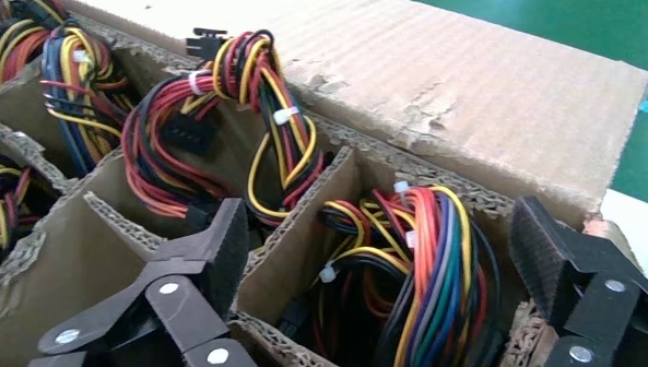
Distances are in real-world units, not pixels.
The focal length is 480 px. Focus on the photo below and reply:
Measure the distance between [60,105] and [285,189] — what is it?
0.363ft

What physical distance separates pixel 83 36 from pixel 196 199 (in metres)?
0.101

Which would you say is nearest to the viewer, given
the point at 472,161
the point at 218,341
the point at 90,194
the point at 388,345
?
the point at 218,341

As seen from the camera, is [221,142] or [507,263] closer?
[507,263]

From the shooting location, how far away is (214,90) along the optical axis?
8.11 inches

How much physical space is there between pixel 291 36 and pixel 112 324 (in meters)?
0.184

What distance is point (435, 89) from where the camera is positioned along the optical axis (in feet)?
0.688

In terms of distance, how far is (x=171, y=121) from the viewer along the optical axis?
0.746 feet

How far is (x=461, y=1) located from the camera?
173.1 cm

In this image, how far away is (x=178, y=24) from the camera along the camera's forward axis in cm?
25.2

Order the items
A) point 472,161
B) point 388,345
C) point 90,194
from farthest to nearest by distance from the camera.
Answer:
point 90,194, point 472,161, point 388,345

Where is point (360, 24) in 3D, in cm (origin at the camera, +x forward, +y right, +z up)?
(26.2, 2.0, 8.7)

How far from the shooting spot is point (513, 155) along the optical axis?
17.5 cm

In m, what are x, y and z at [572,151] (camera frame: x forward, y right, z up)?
(0.178, 0.095, 0.012)

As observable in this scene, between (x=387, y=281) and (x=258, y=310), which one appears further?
(x=387, y=281)

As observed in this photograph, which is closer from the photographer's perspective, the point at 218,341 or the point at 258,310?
the point at 218,341

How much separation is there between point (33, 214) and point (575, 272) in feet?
0.767

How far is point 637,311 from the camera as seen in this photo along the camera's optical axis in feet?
0.327

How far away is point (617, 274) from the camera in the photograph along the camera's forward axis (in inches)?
4.09

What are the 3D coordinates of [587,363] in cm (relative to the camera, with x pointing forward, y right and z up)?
(7.8, 4.5, -3.1)

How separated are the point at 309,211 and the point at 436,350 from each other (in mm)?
71

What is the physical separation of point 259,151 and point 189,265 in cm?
10.2

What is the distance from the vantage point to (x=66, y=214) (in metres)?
0.210
